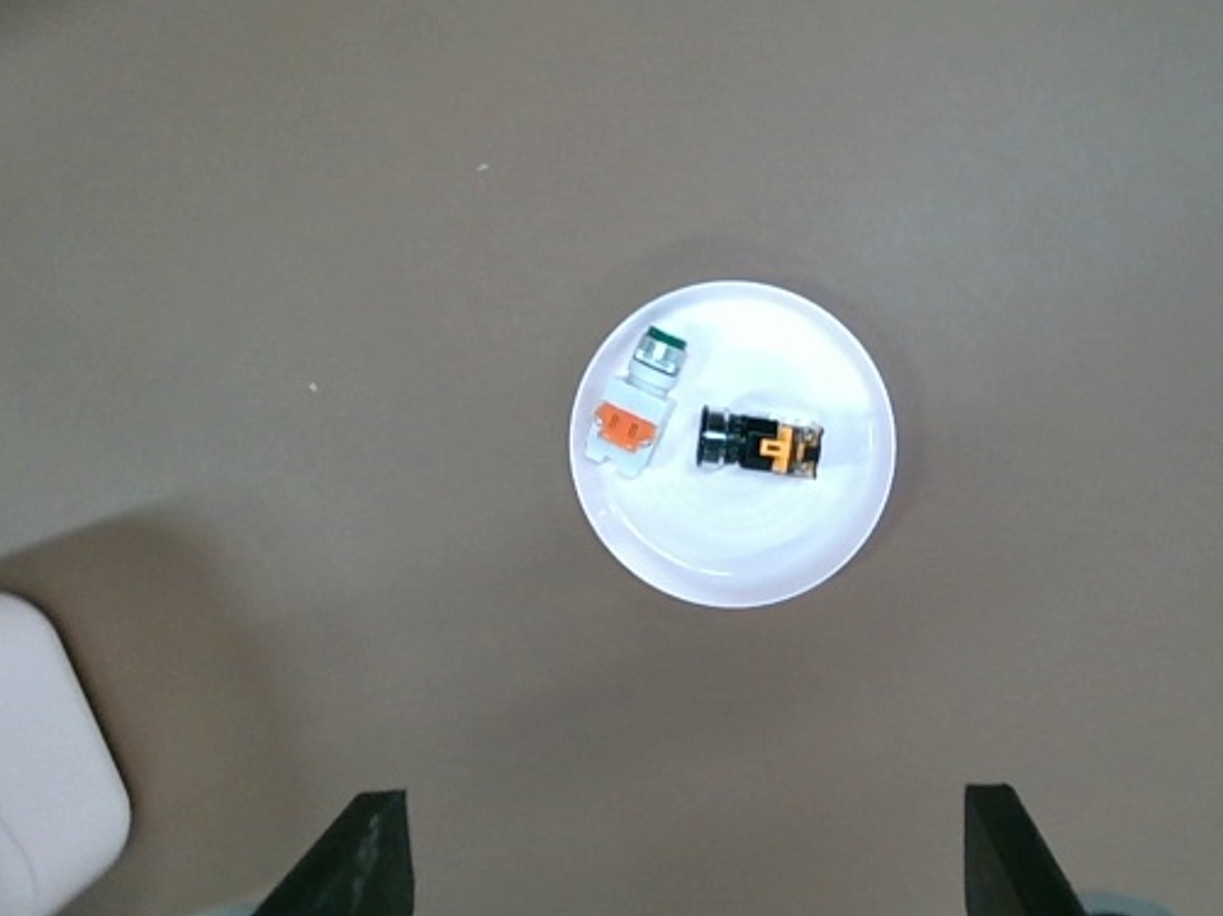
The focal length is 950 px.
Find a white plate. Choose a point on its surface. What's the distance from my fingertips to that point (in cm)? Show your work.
Where the fingertips would meet: pixel (686, 805), depth ≈ 16.4 cm
White plate: pixel (729, 537), depth ≈ 55.5 cm
Forward = object depth − fingertip depth = 55.5 − 16.4 = 39.1 cm
Right of the fingertips ≈ 0.0 cm
Down from the fingertips ≈ -1.6 cm
Total distance = √(forward² + right² + down²) = √(39.1² + 0.0² + (-1.6)²) = 39.1 cm
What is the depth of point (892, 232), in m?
0.529
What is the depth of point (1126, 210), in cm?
51.6
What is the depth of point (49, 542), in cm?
59.4
